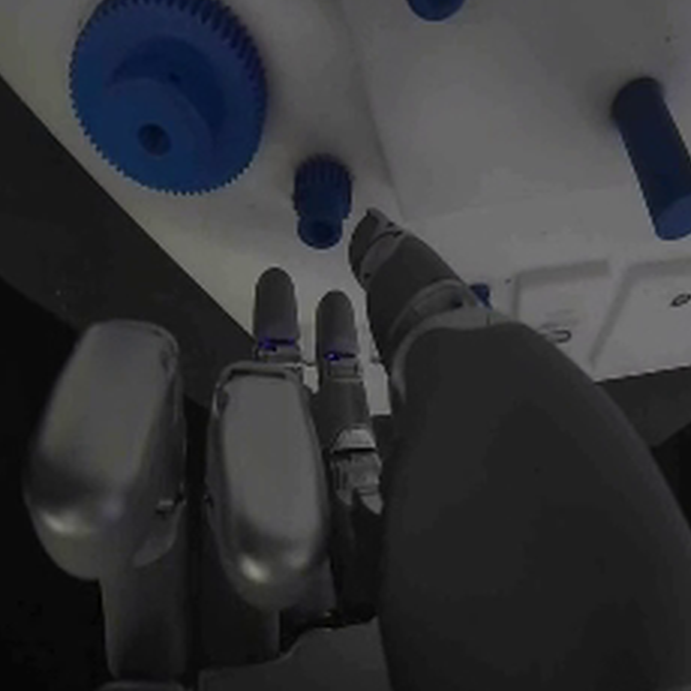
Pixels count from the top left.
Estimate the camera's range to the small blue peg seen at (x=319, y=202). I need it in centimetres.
Approx. 12.8 centimetres.

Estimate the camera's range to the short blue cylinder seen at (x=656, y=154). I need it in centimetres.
Approx. 9.0 centimetres.

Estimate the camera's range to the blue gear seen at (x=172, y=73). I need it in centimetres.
Approx. 8.4 centimetres.

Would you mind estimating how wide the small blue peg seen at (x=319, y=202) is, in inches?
Approx. 0.8 inches.

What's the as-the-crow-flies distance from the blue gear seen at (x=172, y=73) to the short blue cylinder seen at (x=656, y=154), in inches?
Approx. 5.1 inches.

